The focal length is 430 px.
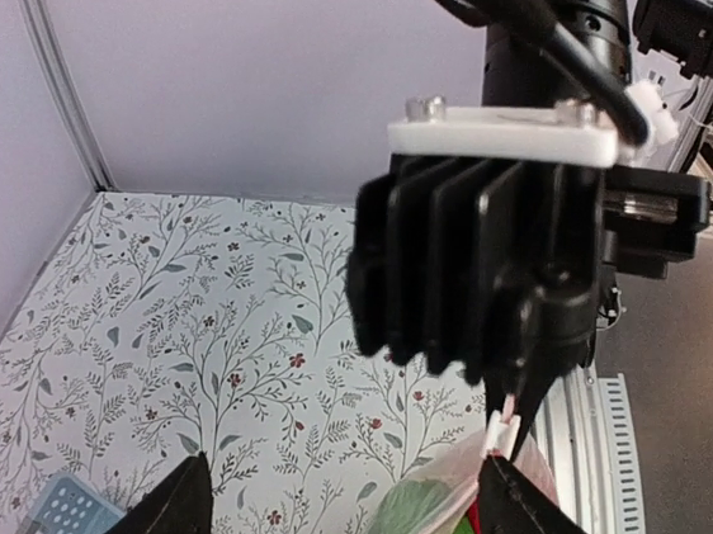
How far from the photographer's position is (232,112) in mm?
615

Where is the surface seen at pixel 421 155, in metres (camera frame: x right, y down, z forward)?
(0.010, -0.017, 0.066)

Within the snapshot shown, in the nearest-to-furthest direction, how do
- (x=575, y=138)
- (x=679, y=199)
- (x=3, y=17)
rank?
(x=575, y=138), (x=679, y=199), (x=3, y=17)

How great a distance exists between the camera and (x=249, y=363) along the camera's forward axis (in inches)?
18.87

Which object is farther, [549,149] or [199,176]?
[199,176]

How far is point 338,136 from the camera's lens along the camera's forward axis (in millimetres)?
633

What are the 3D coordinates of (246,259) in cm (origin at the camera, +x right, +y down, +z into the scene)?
(-15.1, -1.0, 58.2)

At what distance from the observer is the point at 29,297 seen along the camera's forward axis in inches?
20.98

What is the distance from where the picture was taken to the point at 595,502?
1.183 ft

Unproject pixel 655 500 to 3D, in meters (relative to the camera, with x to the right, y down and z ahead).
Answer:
(0.331, 0.258, 0.352)

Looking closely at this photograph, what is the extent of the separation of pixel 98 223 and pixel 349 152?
43.6 centimetres

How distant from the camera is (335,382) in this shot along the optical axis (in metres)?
0.466

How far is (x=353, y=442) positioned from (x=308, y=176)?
433 mm

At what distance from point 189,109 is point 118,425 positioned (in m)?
0.472

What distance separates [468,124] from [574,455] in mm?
460

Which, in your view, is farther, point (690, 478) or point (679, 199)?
point (690, 478)

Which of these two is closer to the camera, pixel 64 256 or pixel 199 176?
pixel 64 256

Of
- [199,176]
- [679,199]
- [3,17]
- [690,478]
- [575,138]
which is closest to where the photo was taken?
[575,138]

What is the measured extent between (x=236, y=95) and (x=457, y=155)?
0.612m

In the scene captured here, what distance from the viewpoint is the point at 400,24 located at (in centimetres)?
49.6

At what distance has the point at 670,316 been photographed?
51.0 cm

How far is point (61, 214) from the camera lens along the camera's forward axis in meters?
0.637

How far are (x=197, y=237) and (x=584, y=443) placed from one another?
579 mm
